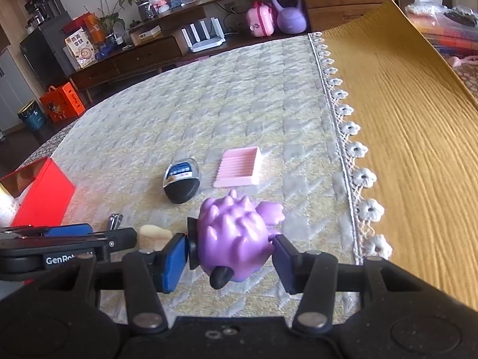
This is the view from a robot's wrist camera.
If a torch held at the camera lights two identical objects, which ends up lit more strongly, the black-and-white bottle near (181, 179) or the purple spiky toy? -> the purple spiky toy
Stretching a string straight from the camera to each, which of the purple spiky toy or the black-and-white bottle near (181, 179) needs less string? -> the purple spiky toy
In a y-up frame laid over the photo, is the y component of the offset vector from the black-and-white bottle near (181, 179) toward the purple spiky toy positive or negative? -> negative
